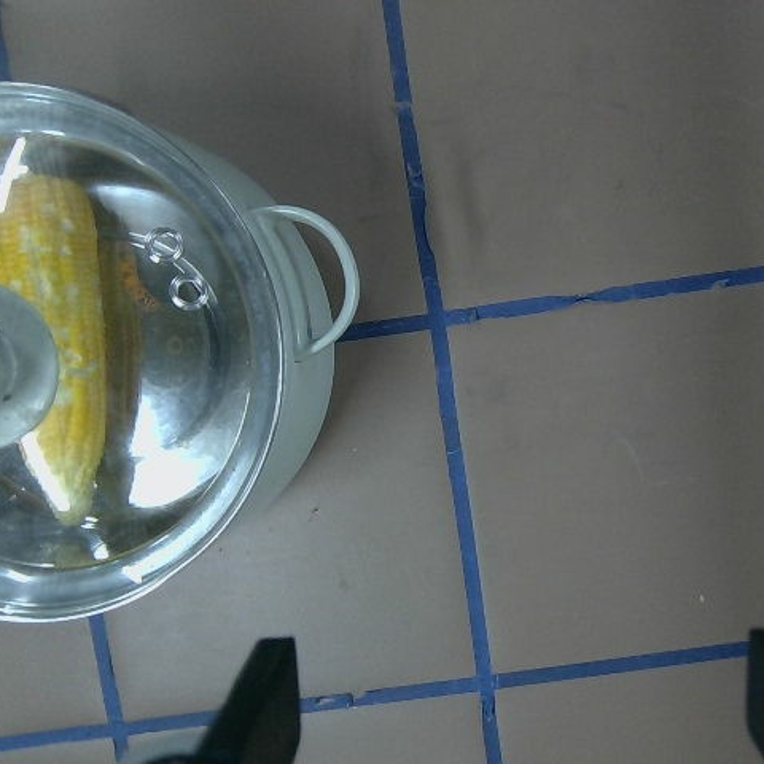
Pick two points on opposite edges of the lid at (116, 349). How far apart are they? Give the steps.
Real span: about 22.0 cm
Opposite edges: (116, 110), (116, 602)
Span in the image = 602 - 110 = 492 px
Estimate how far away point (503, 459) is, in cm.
46.7
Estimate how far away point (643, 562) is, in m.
0.47
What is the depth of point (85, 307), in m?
0.38
